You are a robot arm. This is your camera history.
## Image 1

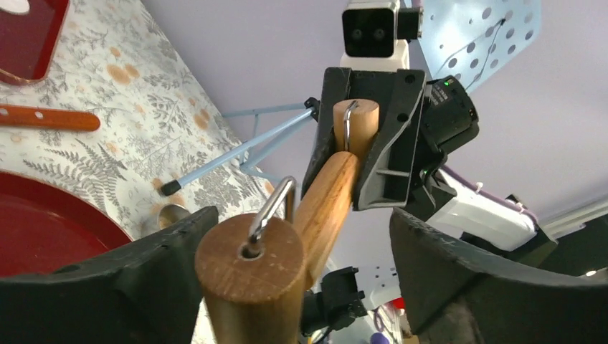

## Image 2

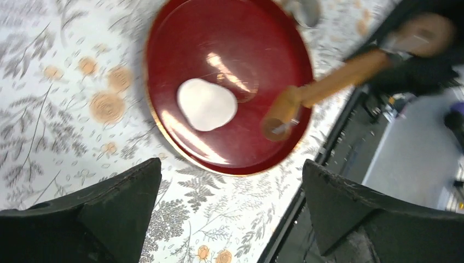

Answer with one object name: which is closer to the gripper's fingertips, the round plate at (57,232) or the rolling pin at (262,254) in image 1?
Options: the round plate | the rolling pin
the rolling pin
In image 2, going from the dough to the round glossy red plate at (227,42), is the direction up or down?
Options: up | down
up
